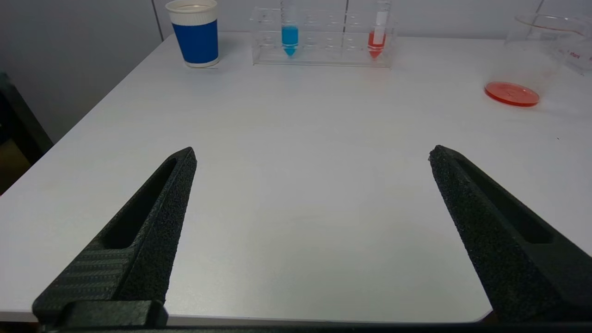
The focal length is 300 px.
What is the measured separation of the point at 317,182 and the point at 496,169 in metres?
0.196

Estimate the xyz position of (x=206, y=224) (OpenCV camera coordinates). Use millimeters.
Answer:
(-76, 53, 263)

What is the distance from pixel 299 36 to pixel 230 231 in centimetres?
39.0

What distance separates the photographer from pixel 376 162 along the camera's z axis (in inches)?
12.93

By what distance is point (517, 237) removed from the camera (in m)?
0.075

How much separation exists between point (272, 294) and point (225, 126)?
0.224m

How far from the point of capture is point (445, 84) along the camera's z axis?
47.1 cm

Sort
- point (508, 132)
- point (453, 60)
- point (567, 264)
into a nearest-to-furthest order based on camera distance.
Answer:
point (567, 264) < point (508, 132) < point (453, 60)

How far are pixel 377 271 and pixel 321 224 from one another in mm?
60

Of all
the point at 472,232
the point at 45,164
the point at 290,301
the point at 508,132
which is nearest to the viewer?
the point at 472,232

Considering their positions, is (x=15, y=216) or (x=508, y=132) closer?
(x=15, y=216)

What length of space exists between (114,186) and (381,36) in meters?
0.449

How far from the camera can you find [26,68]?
76.1cm

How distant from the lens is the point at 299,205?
281 millimetres

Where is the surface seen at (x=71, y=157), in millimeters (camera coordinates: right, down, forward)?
(-247, -8, 330)

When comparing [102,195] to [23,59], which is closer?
[102,195]

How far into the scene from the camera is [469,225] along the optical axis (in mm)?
95

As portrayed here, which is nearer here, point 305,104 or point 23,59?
point 305,104

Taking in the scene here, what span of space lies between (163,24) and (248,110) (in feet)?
1.431

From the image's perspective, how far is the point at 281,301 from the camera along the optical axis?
0.213m

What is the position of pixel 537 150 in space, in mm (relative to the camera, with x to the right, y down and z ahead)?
(287, -16, 347)

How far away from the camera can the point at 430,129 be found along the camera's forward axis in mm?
376

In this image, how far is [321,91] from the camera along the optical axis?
448mm
